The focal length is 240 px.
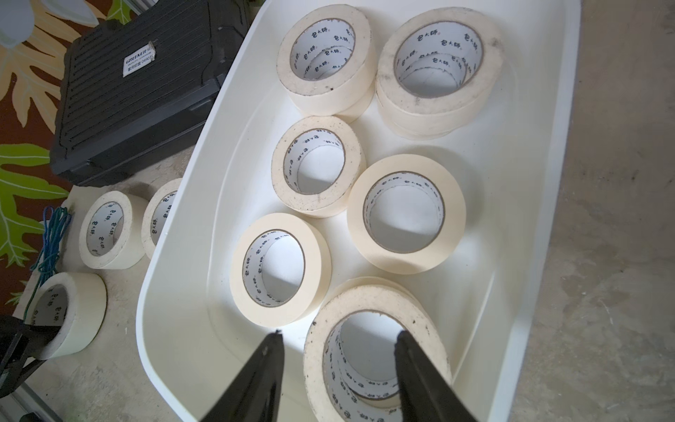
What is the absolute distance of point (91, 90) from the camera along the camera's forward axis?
0.392 m

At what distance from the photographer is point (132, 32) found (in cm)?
39.8

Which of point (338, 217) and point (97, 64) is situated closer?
point (338, 217)

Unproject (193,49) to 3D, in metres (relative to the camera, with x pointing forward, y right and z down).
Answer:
(0.338, -0.204, -0.215)

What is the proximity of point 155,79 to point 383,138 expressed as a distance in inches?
13.53

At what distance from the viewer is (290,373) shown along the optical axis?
0.265m

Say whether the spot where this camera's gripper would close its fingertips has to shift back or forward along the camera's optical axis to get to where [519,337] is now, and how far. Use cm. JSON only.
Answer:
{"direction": "forward", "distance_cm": 5.4}

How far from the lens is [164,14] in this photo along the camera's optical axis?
0.381 metres

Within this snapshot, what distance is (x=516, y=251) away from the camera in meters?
0.175

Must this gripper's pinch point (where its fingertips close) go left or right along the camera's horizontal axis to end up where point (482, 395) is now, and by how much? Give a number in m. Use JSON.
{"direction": "right", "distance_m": 0.098}

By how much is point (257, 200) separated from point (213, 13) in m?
0.263

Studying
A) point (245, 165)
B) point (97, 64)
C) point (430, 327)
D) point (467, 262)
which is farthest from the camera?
point (97, 64)

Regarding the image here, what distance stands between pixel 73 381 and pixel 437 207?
57.9 cm

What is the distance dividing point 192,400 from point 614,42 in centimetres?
54.5

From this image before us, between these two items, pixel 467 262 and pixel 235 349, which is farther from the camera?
pixel 235 349

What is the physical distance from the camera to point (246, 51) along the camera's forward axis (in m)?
0.287

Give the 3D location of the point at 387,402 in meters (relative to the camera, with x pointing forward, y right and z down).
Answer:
(0.205, 0.045, 0.155)

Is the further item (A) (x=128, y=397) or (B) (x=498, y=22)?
(A) (x=128, y=397)

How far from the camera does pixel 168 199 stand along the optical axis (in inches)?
13.79

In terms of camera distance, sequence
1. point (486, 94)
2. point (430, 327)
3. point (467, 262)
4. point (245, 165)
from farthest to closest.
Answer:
point (245, 165), point (467, 262), point (486, 94), point (430, 327)

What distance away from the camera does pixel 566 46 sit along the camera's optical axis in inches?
7.15

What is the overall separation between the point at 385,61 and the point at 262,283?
0.913ft

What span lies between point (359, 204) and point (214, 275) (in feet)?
0.695

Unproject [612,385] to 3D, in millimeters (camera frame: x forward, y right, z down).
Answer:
(198, 232, 137)

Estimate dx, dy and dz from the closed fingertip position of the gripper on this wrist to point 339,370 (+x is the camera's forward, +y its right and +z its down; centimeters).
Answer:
(12.7, 0.3, 8.9)

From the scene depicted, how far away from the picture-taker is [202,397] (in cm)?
21.9

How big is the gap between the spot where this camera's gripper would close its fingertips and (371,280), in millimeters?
138
